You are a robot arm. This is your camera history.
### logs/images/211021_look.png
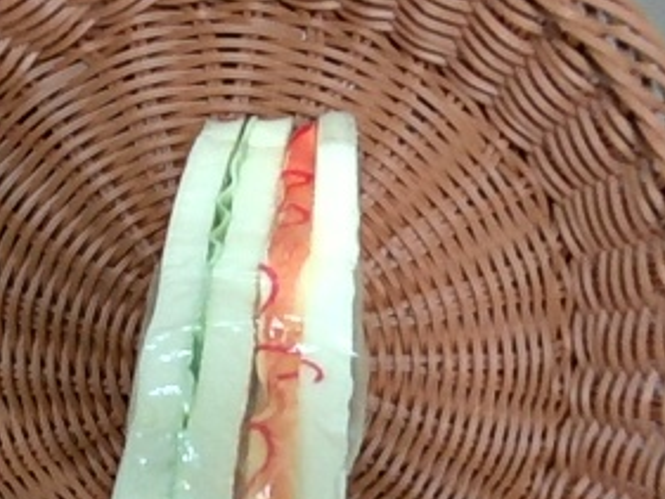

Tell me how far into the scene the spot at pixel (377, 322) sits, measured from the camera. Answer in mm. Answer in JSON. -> {"estimate_mm": 287}
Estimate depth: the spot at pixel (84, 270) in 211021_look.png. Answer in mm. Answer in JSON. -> {"estimate_mm": 287}
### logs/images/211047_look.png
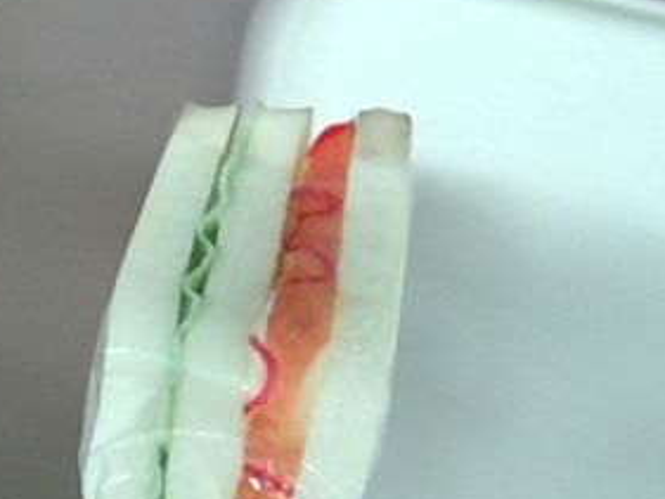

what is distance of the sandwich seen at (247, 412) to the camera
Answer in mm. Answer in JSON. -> {"estimate_mm": 138}
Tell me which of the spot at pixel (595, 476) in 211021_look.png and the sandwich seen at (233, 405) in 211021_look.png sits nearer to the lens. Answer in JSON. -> {"estimate": "sandwich seen at (233, 405) in 211021_look.png"}
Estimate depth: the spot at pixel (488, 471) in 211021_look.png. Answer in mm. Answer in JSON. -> {"estimate_mm": 298}
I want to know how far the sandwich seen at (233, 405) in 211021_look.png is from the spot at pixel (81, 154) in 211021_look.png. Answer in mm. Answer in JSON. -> {"estimate_mm": 117}
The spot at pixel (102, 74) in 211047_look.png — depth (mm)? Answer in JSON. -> {"estimate_mm": 290}
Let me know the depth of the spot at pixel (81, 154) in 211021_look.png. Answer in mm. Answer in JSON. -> {"estimate_mm": 285}
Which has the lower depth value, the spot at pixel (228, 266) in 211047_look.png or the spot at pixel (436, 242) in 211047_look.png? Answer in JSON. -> {"estimate": "spot at pixel (228, 266) in 211047_look.png"}
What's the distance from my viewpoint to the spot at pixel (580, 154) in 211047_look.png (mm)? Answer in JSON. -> {"estimate_mm": 290}
